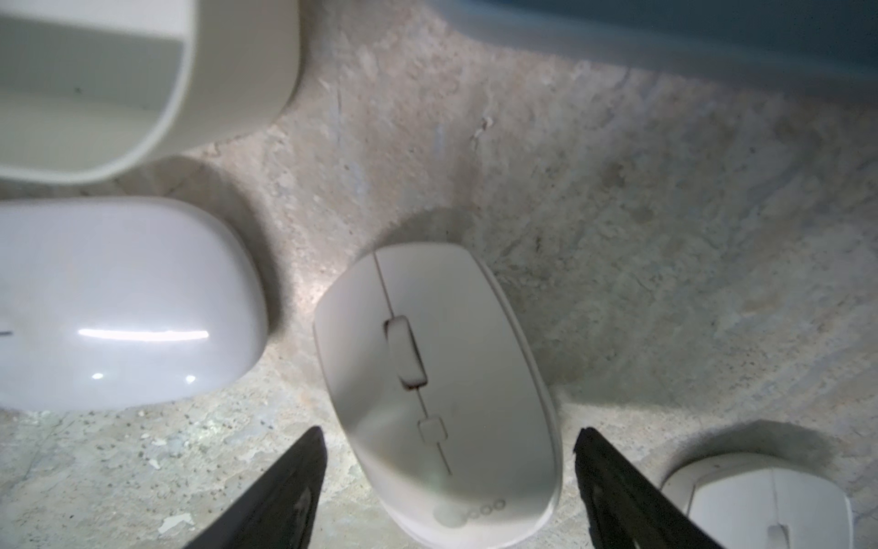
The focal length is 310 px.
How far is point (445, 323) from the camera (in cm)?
7.5
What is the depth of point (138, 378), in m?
0.092
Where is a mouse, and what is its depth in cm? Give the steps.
Pixel: (135, 319)
Endpoints: (133, 196), (133, 405)
Span in pixels = 405 − 196 = 209 px
True span ≈ 6.0 cm
Distance from the camera = focal length × true span / span in pixels = 310 × 6.0 / 209 = 8.9 cm
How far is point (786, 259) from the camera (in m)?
0.090
